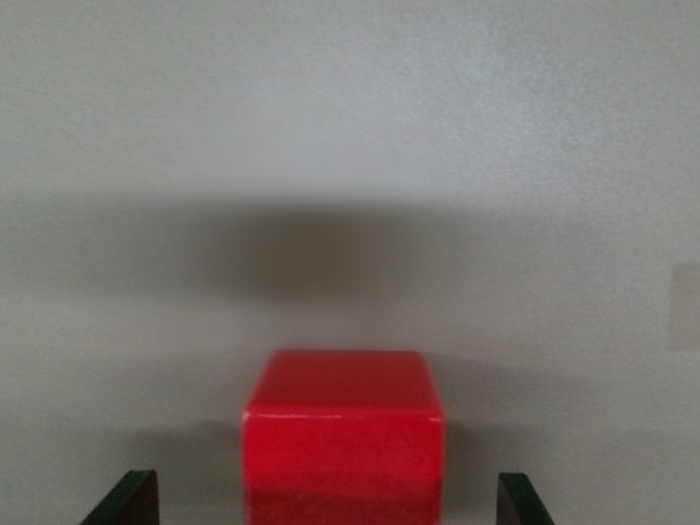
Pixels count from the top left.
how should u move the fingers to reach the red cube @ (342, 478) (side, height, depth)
5 millimetres to the right, then 11 millimetres up, then 19 millimetres back

